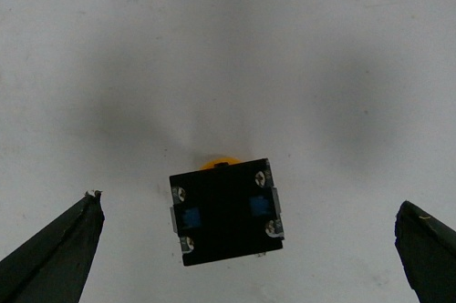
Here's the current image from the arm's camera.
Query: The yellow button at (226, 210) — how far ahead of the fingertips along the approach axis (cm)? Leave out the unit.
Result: 1.0
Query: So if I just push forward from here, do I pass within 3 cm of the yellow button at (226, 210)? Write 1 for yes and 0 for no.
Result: 1
